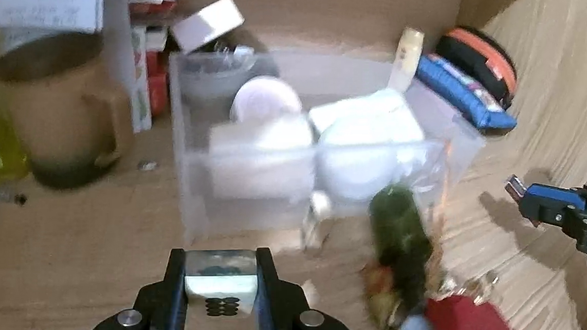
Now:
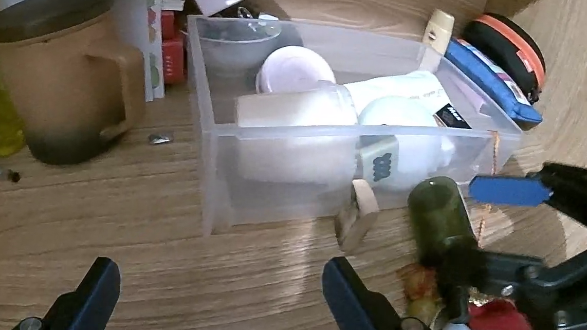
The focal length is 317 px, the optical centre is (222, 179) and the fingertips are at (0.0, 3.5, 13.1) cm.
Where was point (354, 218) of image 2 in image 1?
[312, 226]
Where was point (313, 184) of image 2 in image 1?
[277, 199]
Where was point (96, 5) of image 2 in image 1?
[88, 49]
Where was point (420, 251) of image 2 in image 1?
[378, 252]
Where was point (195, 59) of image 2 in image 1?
[174, 94]
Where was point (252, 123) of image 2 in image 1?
[221, 150]
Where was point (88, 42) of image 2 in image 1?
[82, 84]
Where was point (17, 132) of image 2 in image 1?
[21, 160]
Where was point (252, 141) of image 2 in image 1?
[221, 165]
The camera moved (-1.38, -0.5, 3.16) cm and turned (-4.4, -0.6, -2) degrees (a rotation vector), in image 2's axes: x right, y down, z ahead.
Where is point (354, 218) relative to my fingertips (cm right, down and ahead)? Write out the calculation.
In image 1: (312, 226)
Lens distortion: too large to triangulate
Depth by eye ≈ 16.4 cm
Right of the camera ≈ 7.3 cm
Down from the camera ≈ 2.1 cm
Offset = (right, down, depth) − fingertips = (7.3, 2.1, 16.4) − (0.0, 3.5, 13.1) = (7.3, -1.4, 3.3) cm
Would the fingertips close on that exact spot? no
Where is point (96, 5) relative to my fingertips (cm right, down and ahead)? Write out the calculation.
In image 1: (88, 49)
Lens distortion: too large to triangulate
Depth by eye ≈ 15.9 cm
Right of the camera ≈ -7.5 cm
Down from the camera ≈ -10.5 cm
Offset = (right, down, depth) − fingertips = (-7.5, -10.5, 15.9) − (0.0, 3.5, 13.1) = (-7.5, -14.0, 2.8) cm
Would the fingertips close on that exact spot? no
